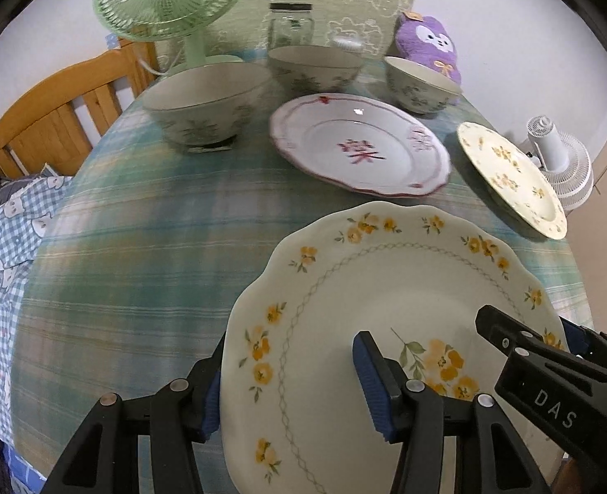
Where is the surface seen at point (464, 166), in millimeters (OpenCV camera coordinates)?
(204, -107, 264)

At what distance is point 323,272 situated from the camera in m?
0.129

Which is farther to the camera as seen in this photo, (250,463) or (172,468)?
(250,463)

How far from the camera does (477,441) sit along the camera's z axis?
42 millimetres

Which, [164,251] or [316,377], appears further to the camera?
[164,251]

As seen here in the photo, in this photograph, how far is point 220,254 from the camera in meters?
0.171

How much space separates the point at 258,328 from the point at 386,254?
86mm

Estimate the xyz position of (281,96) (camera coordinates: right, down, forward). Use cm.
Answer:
(-2.9, -21.1, 30.9)

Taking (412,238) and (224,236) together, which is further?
(224,236)

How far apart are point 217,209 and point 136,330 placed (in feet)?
0.362

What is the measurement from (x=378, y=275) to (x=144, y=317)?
15.3cm

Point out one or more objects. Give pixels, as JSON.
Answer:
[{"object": "glass jar", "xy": [291, 23]}, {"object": "purple plush toy", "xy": [427, 39]}, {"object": "green fan", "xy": [170, 6]}, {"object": "white fan", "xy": [558, 158]}]

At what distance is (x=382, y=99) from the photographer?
0.337m

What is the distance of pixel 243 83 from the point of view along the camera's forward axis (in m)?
0.219

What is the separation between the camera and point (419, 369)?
11.6cm

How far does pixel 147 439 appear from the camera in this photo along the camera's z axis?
99 mm

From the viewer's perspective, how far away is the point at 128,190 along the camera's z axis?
20.1 cm

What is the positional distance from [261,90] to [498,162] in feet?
1.092
